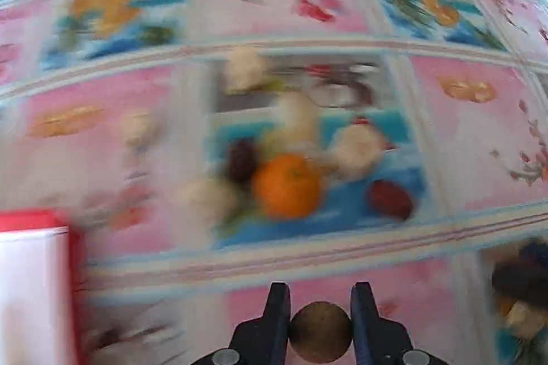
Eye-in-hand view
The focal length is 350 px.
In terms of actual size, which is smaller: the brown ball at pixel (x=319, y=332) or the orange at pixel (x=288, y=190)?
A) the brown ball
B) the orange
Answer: A) the brown ball
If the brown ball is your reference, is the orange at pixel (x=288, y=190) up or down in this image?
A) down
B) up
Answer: B) up
